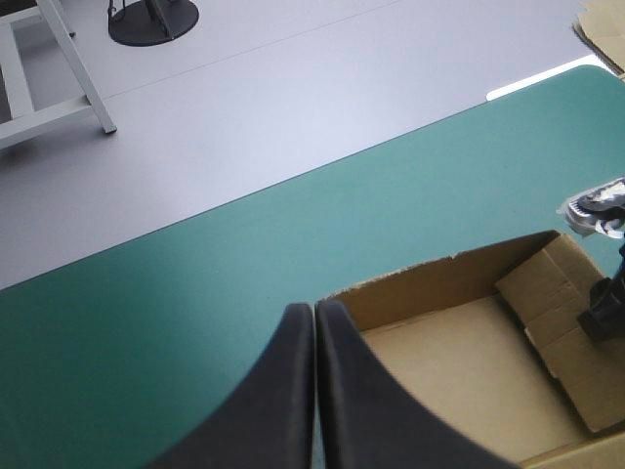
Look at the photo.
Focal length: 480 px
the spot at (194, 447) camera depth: 63 mm
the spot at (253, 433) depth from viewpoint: 66 mm
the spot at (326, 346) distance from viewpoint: 95 mm
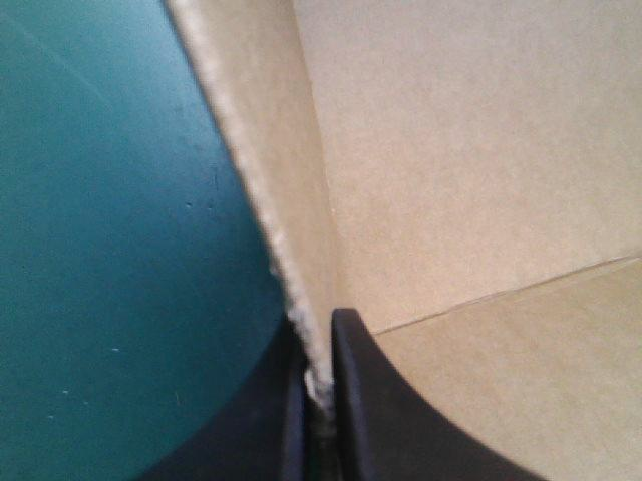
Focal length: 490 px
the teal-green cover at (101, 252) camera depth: 236 mm
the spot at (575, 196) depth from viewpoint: 251 mm
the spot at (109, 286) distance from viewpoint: 238 mm
